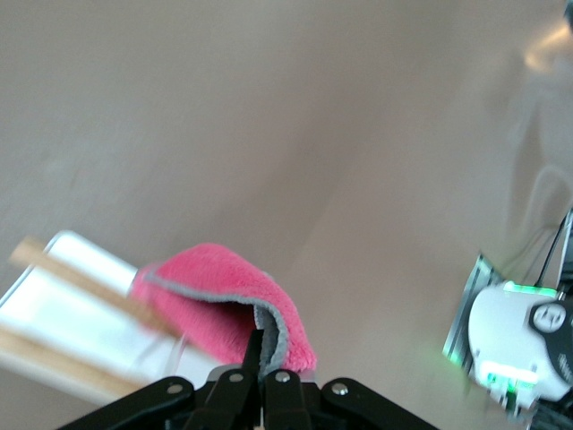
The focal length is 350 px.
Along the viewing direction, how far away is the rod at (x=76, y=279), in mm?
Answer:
298 millimetres.
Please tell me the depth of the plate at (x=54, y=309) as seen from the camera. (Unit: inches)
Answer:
11.6 inches.
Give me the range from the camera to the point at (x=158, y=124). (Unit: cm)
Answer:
36.3 centimetres.
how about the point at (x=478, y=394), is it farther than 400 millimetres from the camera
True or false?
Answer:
True.
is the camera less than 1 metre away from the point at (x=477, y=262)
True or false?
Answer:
True.
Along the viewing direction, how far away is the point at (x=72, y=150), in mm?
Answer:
320 millimetres.
